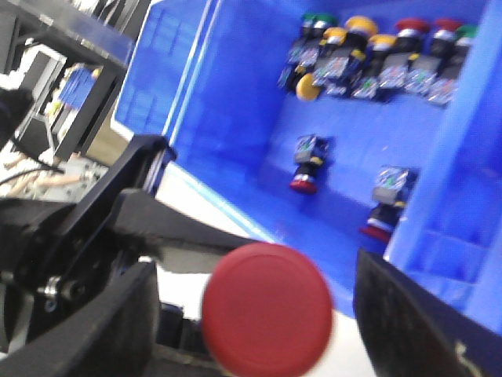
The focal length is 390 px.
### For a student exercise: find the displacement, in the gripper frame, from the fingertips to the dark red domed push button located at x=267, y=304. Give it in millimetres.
right: 3, down: 2, back: 6

